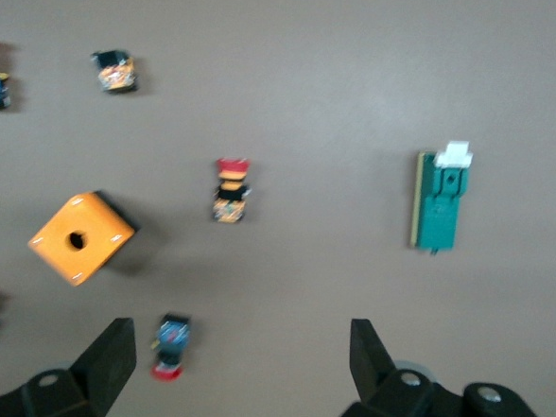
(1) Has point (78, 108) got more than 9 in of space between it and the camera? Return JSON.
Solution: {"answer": true}
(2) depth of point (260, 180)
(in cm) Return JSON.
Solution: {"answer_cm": 46.0}
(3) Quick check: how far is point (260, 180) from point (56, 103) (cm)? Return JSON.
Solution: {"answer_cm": 26.5}
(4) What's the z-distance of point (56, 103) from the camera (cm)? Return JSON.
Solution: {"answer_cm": 43.7}
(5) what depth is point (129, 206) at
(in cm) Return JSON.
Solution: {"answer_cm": 45.9}
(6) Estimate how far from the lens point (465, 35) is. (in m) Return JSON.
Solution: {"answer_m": 0.442}
